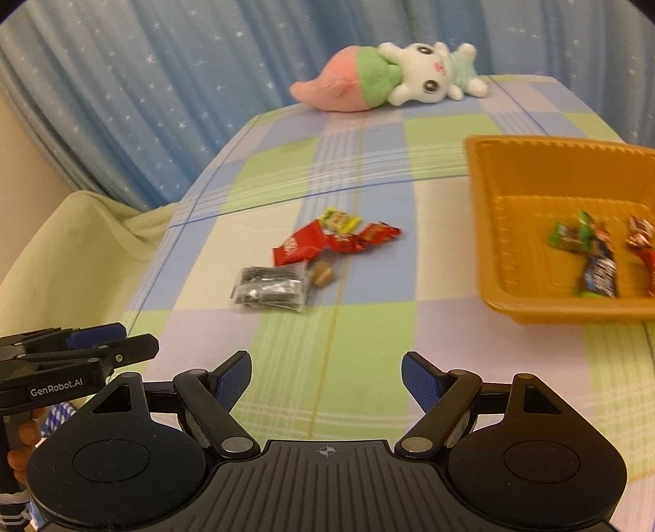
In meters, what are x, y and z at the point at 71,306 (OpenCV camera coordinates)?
(-0.994, 0.091, 0.885)

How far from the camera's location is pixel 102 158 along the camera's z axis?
94.4cm

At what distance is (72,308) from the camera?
0.892m

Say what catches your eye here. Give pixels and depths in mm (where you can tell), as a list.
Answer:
- yellow-green candy (341, 220): 335 mm
- black-and-clear packet (271, 287)
- orange tray (491, 229): 197 mm
- brown sweet (322, 272): 294 mm
- checked tablecloth (369, 327): 258 mm
- red packet (296, 246): 312 mm

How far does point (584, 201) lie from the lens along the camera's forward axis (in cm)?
24.3

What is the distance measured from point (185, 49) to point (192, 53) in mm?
29

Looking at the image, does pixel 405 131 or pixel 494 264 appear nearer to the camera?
pixel 494 264

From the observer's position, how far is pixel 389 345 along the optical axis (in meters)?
0.242

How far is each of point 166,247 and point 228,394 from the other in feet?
1.457

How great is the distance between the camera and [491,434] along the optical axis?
5.6 cm

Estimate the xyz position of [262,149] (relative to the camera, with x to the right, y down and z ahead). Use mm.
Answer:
(-128, -265, 559)

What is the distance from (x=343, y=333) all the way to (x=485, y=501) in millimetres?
226

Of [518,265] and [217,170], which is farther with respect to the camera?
[217,170]

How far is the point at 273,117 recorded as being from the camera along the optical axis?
681 mm

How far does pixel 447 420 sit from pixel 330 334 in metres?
0.203

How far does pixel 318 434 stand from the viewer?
21.4cm

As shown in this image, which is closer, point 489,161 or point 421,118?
point 489,161

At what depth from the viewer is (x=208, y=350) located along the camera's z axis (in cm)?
30.0
